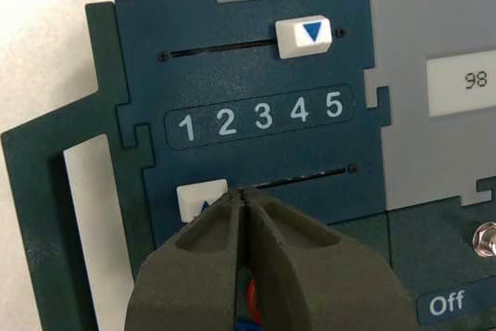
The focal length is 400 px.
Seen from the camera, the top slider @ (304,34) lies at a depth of 13.9 cm.
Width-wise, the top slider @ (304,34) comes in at 1.9 cm.
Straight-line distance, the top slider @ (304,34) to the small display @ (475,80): 8.8 cm.
